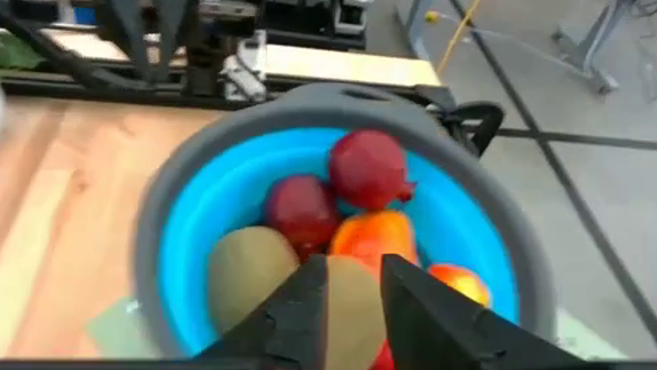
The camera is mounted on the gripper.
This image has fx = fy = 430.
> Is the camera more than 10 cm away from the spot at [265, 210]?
Yes
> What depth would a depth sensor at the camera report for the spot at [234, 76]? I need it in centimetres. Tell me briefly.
I'd estimate 61.7 cm.
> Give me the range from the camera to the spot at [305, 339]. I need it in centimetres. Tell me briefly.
Estimated at 6.4 cm.
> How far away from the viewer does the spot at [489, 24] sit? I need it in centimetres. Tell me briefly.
Maybe 307.2 cm.
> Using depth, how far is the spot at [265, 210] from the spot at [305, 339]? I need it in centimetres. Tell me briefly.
Straight line: 19.5 cm.
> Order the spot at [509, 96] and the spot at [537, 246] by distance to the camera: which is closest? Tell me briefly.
Pretty sure it's the spot at [537, 246].
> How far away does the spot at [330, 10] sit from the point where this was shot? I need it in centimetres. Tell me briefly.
I'd estimate 223.0 cm.
